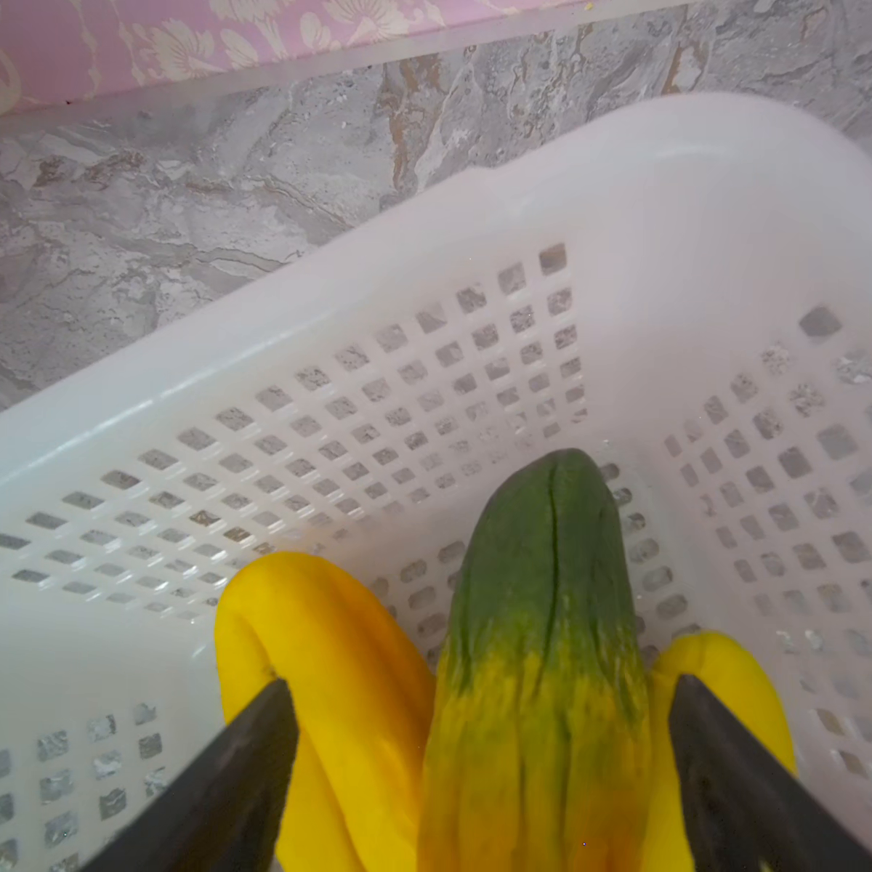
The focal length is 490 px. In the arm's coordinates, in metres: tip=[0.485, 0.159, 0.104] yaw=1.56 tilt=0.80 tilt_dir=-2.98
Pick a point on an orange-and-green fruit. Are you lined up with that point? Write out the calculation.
Orange-and-green fruit: pixel (538, 642)
Where the gripper would land, going straight down: (483, 691)
Offset right in the picture ~ 0.012 m
Offset up in the picture ~ 0.009 m
Picture right, in the arm's axes = (cos(yaw), sin(yaw)) = (cos(1.56), sin(1.56)) = (0.011, 1.000)
Picture up, in the arm's axes = (-sin(yaw), cos(yaw)) = (-1.000, 0.011)
Move = offset right * picture right + offset up * picture up = 0.012 * (0.011, 1.000) + 0.009 * (-1.000, 0.011) = (-0.009, 0.012) m
Target = tip + move = (0.485, 0.159) + (-0.009, 0.012) = (0.476, 0.171) m
Distance to move = sqrt((-0.009)**2 + 0.012**2) = 0.015 m
Lined up (within 0.02 m)? 0.015 < 0.02, so yes
